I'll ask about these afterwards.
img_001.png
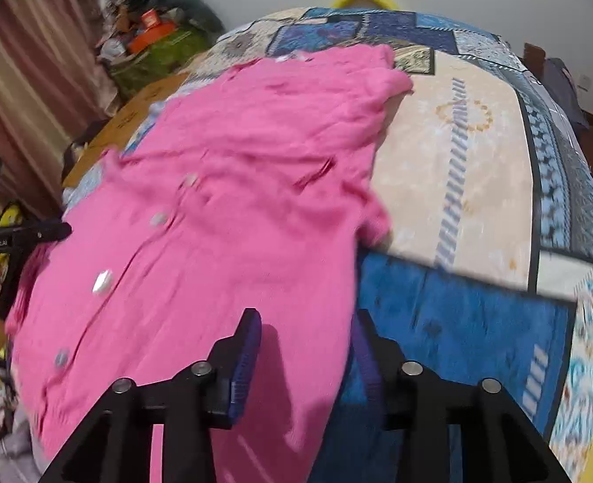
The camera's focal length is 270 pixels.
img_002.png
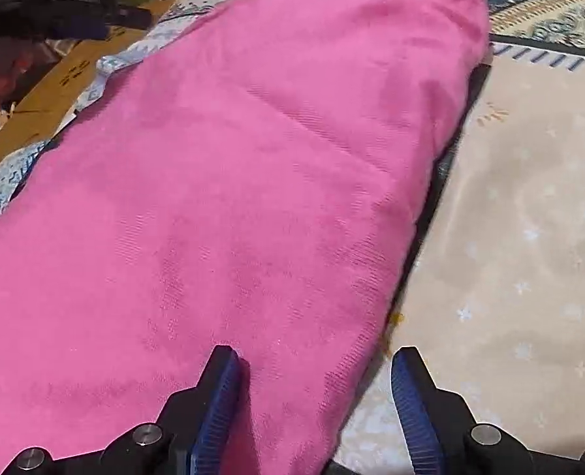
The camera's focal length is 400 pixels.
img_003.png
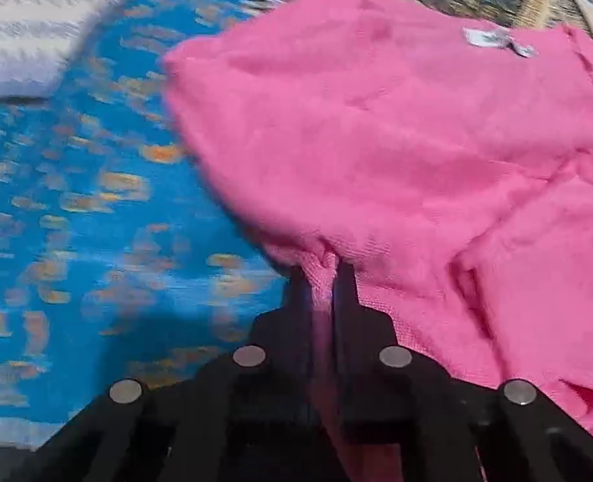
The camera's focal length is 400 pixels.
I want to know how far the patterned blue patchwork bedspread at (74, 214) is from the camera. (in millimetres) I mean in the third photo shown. About 129 mm from the camera.
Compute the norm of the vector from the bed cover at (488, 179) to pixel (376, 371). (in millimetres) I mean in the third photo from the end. They're about 164 mm apart.
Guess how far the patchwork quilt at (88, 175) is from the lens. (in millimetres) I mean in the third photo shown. Around 142 mm.
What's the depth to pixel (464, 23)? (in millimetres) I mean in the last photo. I'd say 181 mm.
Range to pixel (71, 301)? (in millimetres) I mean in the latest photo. Somewhere near 120 mm.
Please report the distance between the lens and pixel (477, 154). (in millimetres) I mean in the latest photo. I'd estimate 140 mm.
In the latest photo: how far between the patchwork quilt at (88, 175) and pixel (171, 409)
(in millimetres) roughly 108 mm
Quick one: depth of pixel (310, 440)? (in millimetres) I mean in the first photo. It's about 102 mm away.
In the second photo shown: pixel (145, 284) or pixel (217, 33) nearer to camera Pixel (145, 284) is the nearer one.
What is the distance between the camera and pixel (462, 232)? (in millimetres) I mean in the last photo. It's about 132 mm away.
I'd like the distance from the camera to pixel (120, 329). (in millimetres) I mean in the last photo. Pixel (120, 329) sits about 118 mm away.
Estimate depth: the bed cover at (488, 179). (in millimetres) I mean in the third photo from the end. Looks like 157 mm.
